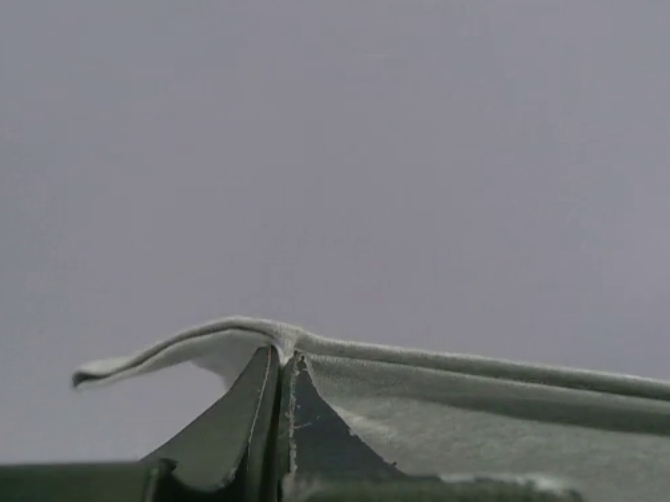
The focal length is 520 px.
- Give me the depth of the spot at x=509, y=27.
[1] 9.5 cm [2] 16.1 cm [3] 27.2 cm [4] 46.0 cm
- 4
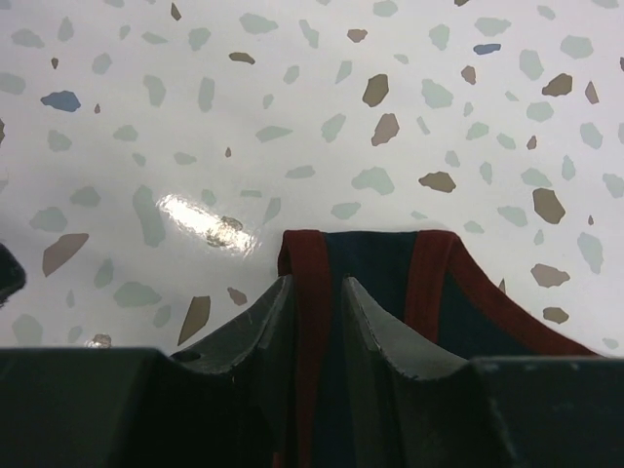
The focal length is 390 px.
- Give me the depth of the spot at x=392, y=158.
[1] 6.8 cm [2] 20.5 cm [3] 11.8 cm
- 2
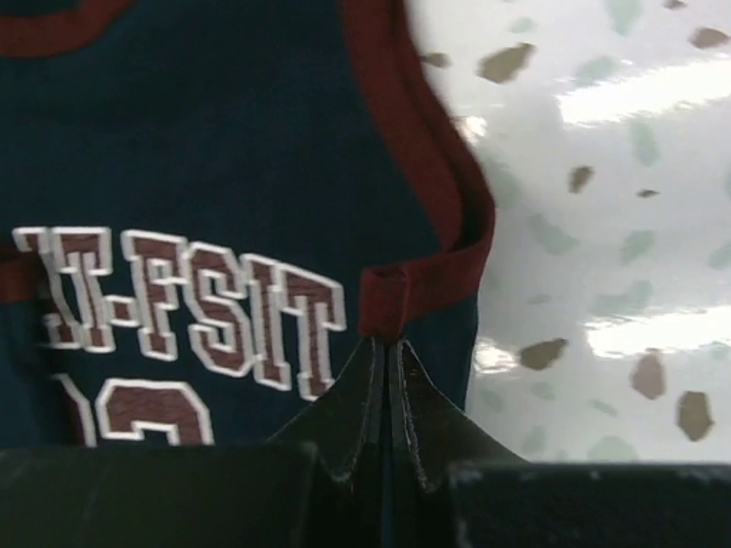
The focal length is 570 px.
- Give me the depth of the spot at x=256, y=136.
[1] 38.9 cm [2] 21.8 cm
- 2
